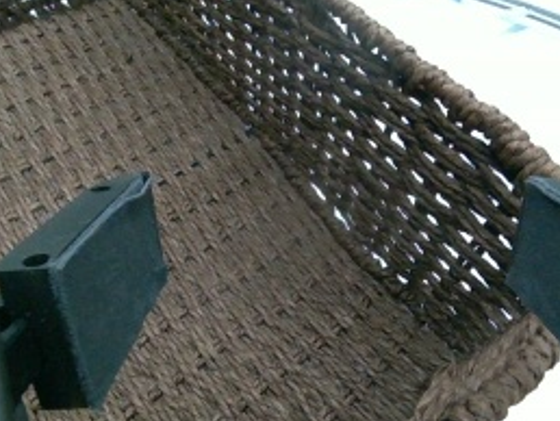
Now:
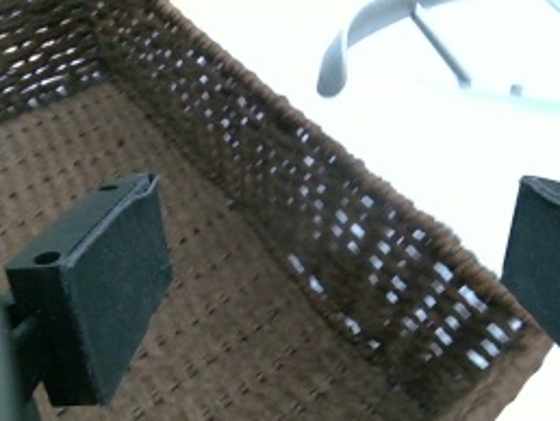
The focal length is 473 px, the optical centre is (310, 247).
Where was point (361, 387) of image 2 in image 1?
[387, 324]
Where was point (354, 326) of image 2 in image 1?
[381, 260]
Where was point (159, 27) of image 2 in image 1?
out of view
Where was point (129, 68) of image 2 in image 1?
out of view
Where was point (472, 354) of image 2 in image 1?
hidden
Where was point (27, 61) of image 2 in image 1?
out of view
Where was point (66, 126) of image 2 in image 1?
[70, 40]
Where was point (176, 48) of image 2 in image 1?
out of view
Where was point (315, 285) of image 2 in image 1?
[339, 215]
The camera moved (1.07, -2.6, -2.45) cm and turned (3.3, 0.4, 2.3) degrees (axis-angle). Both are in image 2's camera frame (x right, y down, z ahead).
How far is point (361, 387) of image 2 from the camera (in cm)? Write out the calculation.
In image 1: (387, 324)
Lens distortion: small
Corrected for the turn = (387, 324) rotated by (-3.3, -0.4, -2.3) degrees = (388, 349)
Disparity in y = 349 - 387 = -38 px
Pixels from centre = 349 - 247 = 102 px
Depth = (focal length * move down - pixels from centre * move ahead) / disparity = (473 * (-2.6) - 102 * (-2.45)) / (-38) = (-1229.8 - (-249.9)) / (-38) = -979.9 / (-38) = 25.8 cm
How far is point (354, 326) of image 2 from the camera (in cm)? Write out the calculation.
In image 1: (381, 260)
Lens distortion: small
Corrected for the turn = (381, 260) rotated by (-3.3, -0.4, -2.3) degrees = (379, 284)
Disparity in y = 284 - 326 = -42 px
Pixels from centre = 284 - 247 = 37 px
Depth = (focal length * move down - pixels from centre * move ahead) / disparity = (473 * (-2.6) - 37 * (-2.45)) / (-42) = (-1229.8 - (-90.65)) / (-42) = -1139.15 / (-42) = 27.1 cm
